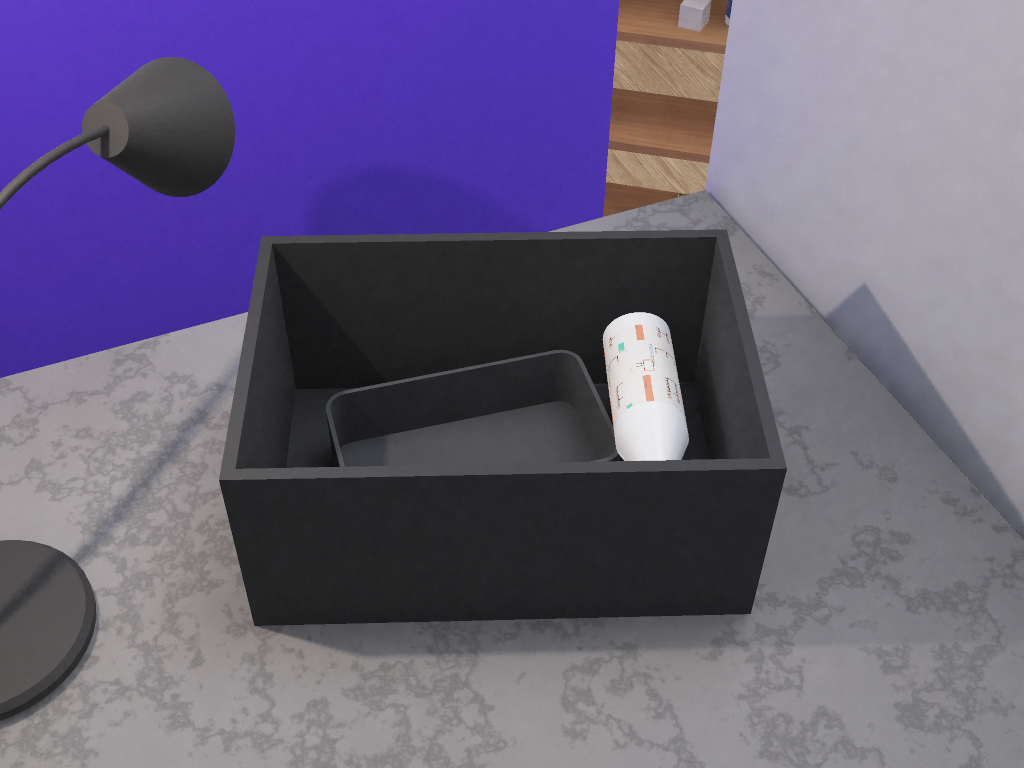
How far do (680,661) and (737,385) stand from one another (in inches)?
8.32

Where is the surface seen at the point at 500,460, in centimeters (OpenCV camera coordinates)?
(-1.0, 6.5, 105.8)

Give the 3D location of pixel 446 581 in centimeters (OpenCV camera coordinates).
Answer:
(-4.8, 14.5, 91.3)

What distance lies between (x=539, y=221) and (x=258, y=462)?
0.773m

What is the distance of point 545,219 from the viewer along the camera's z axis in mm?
1612

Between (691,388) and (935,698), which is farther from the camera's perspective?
(691,388)

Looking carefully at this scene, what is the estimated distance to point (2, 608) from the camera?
933mm

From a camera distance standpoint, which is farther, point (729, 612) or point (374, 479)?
point (729, 612)

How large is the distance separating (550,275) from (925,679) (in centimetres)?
42.9

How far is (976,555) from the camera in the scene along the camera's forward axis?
0.998 meters

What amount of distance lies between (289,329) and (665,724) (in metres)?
0.455

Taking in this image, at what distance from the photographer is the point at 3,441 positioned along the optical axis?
1076mm

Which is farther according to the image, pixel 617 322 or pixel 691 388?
pixel 691 388

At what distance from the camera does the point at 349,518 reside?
2.814 ft

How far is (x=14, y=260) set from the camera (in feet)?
4.379

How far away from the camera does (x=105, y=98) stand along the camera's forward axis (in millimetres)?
909

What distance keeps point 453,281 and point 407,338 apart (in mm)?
76

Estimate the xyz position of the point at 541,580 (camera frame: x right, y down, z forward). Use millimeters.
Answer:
(22, 145, 916)

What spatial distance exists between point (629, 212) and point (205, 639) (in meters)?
0.639

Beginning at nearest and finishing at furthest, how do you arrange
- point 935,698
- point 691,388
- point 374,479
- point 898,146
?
point 374,479
point 935,698
point 898,146
point 691,388

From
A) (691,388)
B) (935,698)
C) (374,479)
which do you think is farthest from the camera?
(691,388)

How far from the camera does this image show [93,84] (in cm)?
124.0

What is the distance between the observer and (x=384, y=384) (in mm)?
1037
